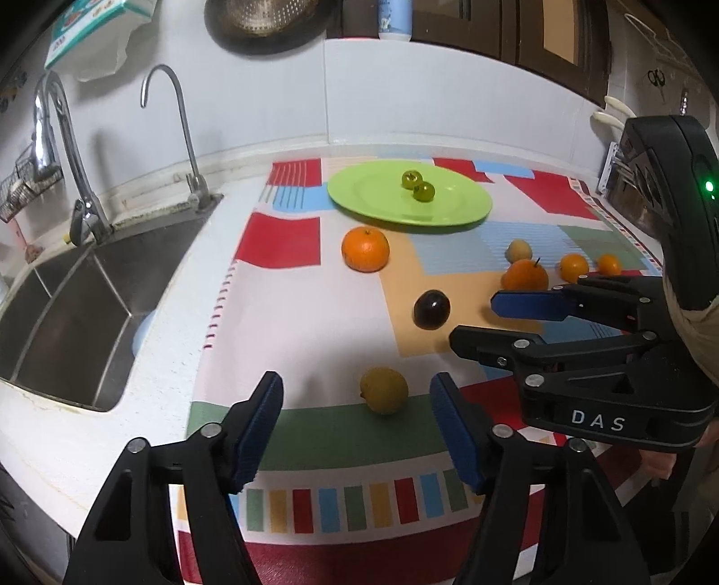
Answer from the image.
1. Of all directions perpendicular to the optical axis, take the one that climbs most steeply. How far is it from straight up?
about 43°
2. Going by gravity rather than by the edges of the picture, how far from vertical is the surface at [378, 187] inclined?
about 86°
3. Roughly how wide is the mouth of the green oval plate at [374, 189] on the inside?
about 19 cm
